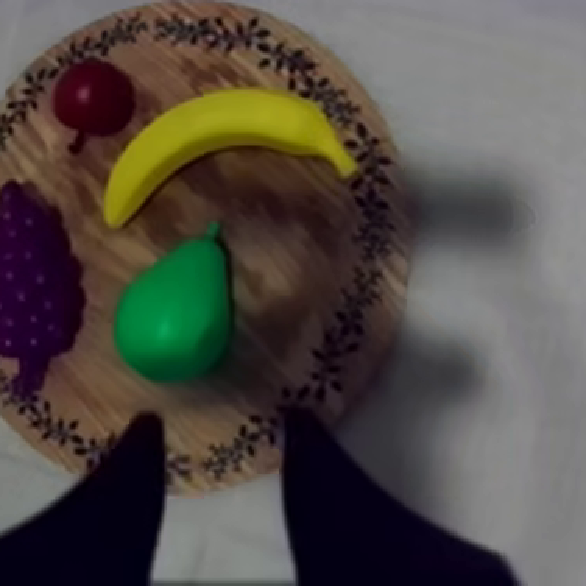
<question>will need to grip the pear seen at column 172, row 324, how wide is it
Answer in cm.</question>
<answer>5.8 cm</answer>
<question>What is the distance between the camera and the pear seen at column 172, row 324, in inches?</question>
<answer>11.6 in</answer>
